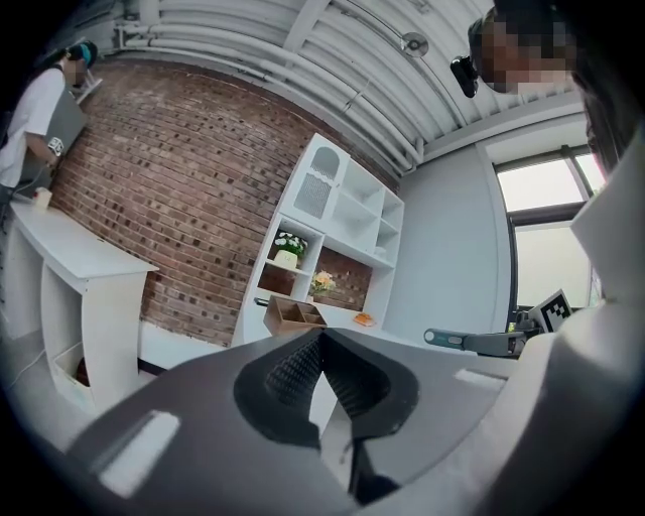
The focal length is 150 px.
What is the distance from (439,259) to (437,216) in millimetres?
468

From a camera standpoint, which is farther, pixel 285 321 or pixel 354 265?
pixel 354 265

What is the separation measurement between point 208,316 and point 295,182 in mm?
1004

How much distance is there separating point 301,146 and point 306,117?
1.376 ft

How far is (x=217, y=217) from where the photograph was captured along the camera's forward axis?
868 mm

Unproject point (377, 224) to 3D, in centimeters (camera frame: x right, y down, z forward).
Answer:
(42.5, -23.8, 111.5)

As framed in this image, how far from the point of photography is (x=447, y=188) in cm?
126.5

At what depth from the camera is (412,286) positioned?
1.337m

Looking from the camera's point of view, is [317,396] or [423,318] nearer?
[317,396]

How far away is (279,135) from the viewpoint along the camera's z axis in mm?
1075

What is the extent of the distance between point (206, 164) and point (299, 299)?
3.664ft

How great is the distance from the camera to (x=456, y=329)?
890 millimetres

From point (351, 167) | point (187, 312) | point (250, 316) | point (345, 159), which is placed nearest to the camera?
point (250, 316)

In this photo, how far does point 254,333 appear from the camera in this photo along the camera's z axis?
440 mm

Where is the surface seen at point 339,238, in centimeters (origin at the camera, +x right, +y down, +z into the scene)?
(10.7, -10.5, 93.5)

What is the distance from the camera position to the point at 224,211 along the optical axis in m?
0.889

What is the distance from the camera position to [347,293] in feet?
4.412

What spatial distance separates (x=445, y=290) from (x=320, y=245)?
44.65 inches

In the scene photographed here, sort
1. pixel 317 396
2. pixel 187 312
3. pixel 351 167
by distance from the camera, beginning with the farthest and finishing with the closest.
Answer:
1. pixel 351 167
2. pixel 187 312
3. pixel 317 396

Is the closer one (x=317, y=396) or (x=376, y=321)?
(x=317, y=396)

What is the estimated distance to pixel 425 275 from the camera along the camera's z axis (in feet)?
4.150

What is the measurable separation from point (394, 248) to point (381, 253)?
0.147m

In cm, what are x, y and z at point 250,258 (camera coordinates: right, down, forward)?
(-48.3, 2.2, 97.2)
